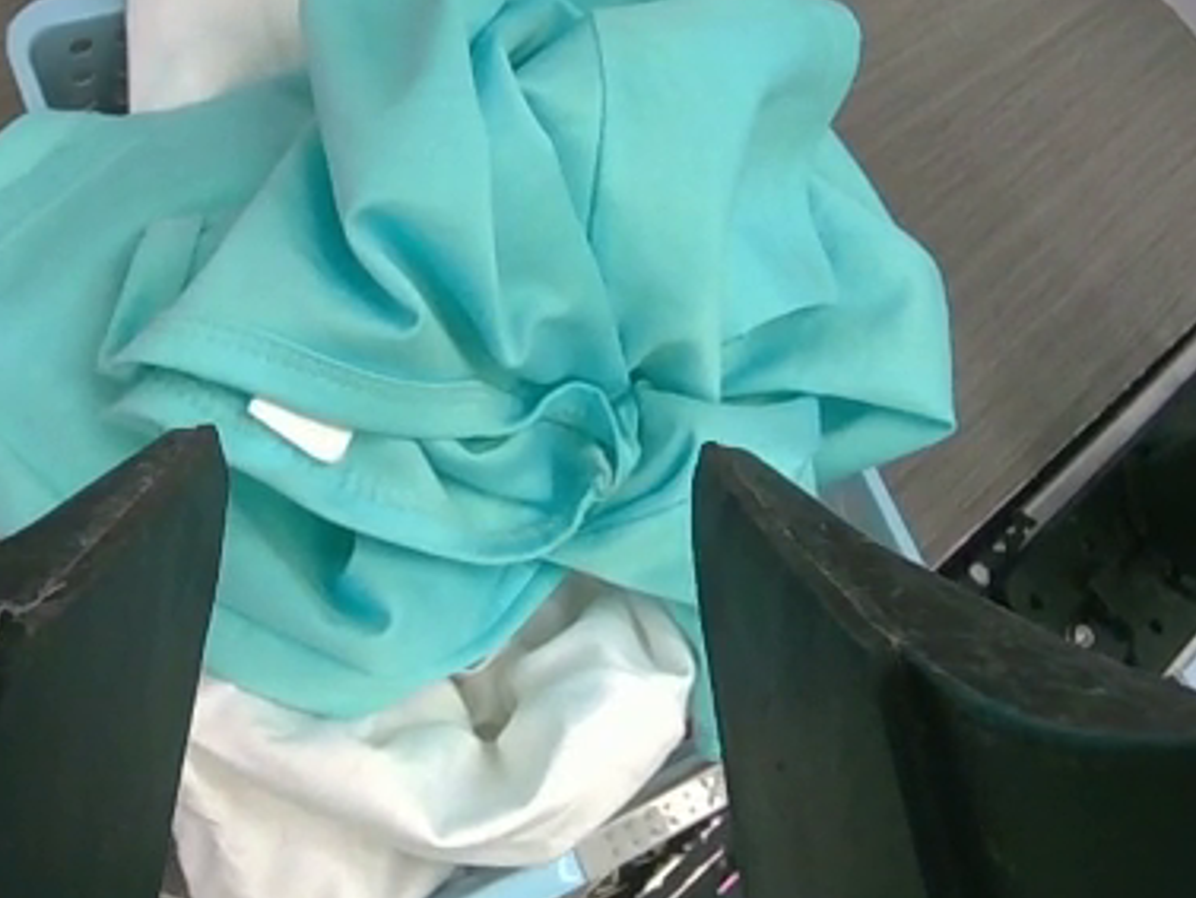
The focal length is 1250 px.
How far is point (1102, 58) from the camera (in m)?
0.63
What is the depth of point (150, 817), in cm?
11.8
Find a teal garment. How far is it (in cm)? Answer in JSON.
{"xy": [553, 236], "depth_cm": 29.1}
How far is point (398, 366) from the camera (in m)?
0.28
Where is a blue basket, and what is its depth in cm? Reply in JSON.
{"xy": [68, 39], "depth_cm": 38.3}
